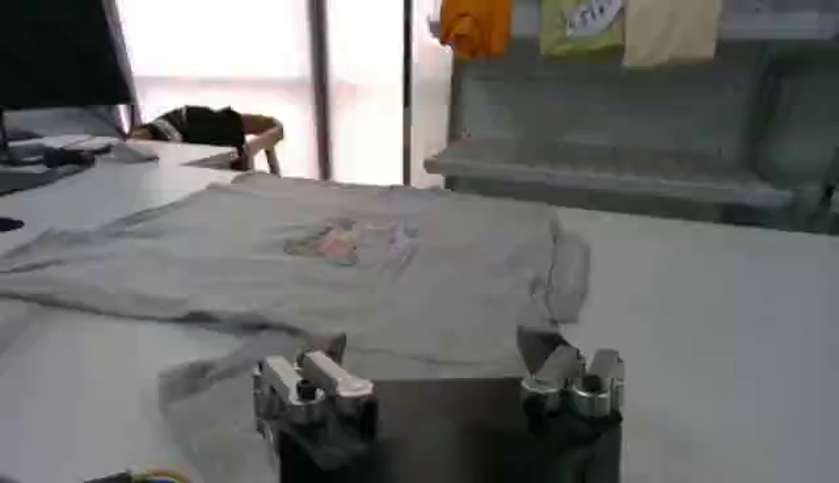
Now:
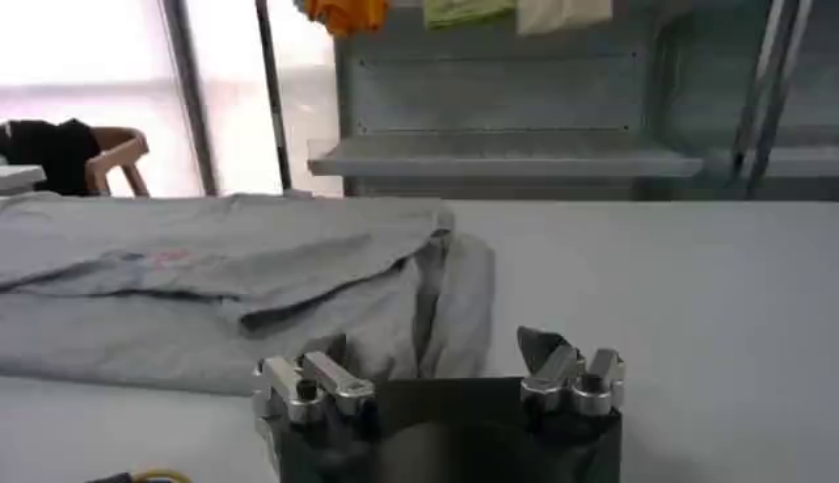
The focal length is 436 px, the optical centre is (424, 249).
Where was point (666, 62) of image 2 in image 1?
[769, 96]
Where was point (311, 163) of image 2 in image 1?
[427, 162]
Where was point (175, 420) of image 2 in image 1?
[419, 307]
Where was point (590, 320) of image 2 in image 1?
[653, 293]
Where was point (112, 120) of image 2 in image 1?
[257, 109]
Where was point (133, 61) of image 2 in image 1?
[277, 60]
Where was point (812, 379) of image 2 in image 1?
[788, 339]
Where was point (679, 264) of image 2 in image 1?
[726, 270]
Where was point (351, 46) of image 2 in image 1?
[467, 64]
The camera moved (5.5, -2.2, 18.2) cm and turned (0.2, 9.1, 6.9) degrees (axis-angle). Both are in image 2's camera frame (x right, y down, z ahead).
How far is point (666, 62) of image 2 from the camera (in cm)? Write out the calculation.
Same point in image 1: (769, 96)
Lens distortion: small
Corrected for the turn = (769, 96) rotated by (-0.2, -9.1, -6.9) degrees = (650, 80)
Parallax in y = 80 - 62 = 18 px
Pixels from centre = 80 - 249 = -169 px
Depth = (focal length * move down - pixels from centre * move ahead) / parallax = (436 * (-2.2) - (-169) * 18.2) / 18 = (-959.2 - (-3075.8)) / 18 = 2116.6 / 18 = 117.6 cm
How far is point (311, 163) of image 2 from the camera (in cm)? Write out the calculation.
Same point in image 1: (427, 162)
Lens distortion: small
Corrected for the turn = (427, 162) rotated by (-0.2, -9.1, -6.9) degrees = (347, 167)
Parallax in x = 347 - 311 = 36 px
Pixels from centre = 347 - 424 = -77 px
Depth = (focal length * move right - pixels from centre * move ahead) / parallax = (436 * 5.5 - (-77) * 18.2) / 36 = (2398 - (-1401.4)) / 36 = 3799.4 / 36 = 105.5 cm
